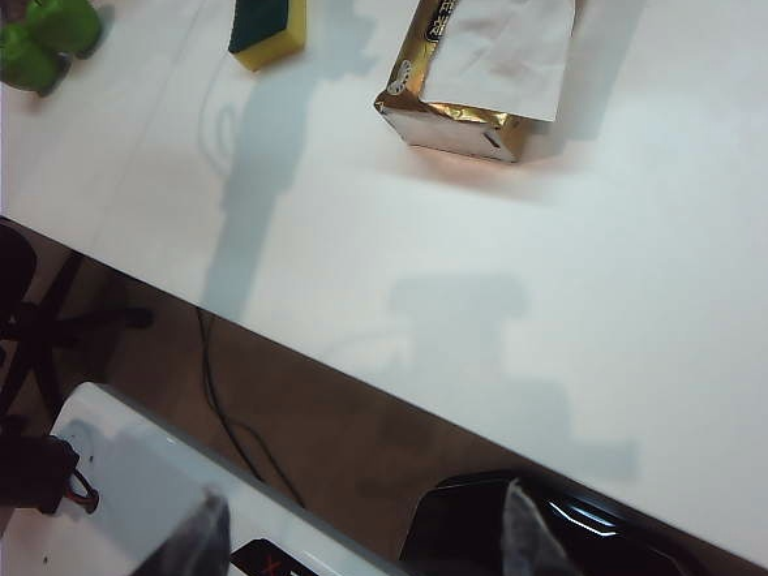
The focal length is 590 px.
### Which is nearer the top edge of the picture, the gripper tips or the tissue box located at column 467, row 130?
The tissue box located at column 467, row 130.

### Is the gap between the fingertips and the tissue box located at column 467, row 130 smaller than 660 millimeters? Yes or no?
Yes.

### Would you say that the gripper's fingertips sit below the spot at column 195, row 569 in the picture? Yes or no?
No.

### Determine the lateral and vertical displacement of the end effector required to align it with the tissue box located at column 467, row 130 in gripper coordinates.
Right: 30 millimeters, then down: 44 millimeters.

